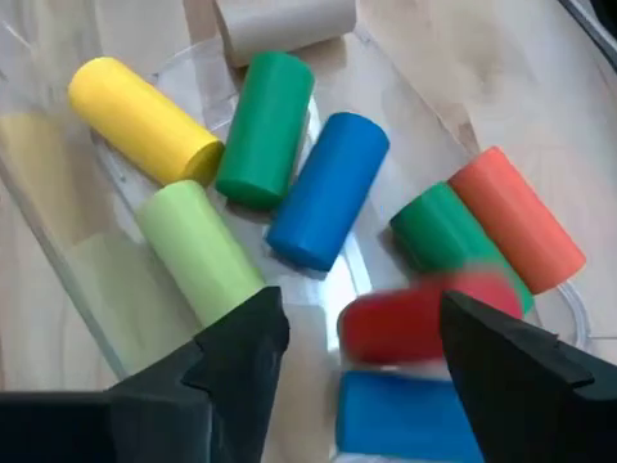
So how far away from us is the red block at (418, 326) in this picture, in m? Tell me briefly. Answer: From the viewpoint of this photo, the red block at (418, 326) is 0.135 metres away.
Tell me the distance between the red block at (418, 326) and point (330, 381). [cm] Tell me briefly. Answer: The direct distance between the red block at (418, 326) and point (330, 381) works out to 6.1 centimetres.
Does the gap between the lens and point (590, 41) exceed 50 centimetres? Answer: No.
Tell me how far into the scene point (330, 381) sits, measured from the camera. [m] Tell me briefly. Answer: The estimated depth of point (330, 381) from the camera is 0.179 metres.
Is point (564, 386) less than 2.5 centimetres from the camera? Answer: No.
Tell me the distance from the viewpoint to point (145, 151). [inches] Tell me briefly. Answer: The depth of point (145, 151) is 6.8 inches.
